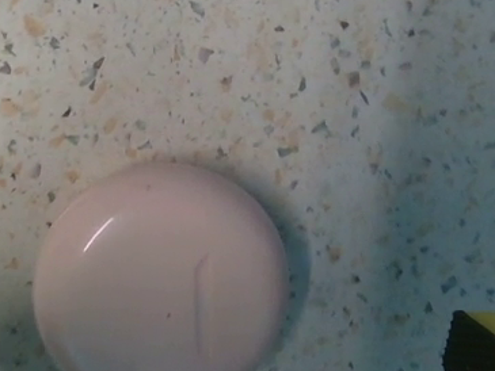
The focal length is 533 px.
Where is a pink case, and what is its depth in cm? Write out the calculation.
Location: (160, 286)
Endpoints: (44, 241), (279, 329)
Apparent size = sqrt((279 - 44)^2 + (329 - 241)^2) = 251 px
Real size: about 4.9 cm
Distance = focal length * real size / apparent size = 533 * 4.9 / 251 = 10.4 cm
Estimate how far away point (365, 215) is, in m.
0.12
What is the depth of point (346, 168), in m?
0.12
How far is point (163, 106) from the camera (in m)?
0.11
